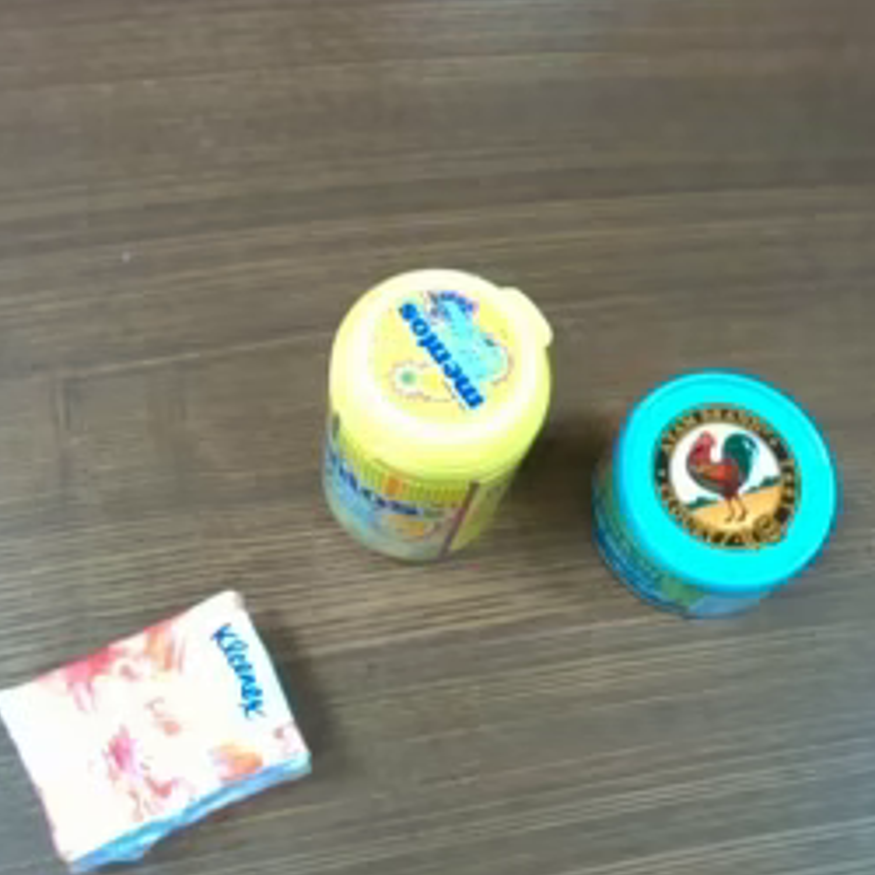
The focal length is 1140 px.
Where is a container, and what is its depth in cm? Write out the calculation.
Pixel: (446, 337)
Endpoints: (331, 408), (541, 422)
Size in the image = √((541 - 331)² + (422 - 408)²) = 210 px
True size ≈ 5.3 cm
Depth = focal length · true size / size in the image = 1140 · 5.3 / 210 = 28.8 cm
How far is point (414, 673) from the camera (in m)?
0.355
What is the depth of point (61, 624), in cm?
34.2
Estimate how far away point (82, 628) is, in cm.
34.3
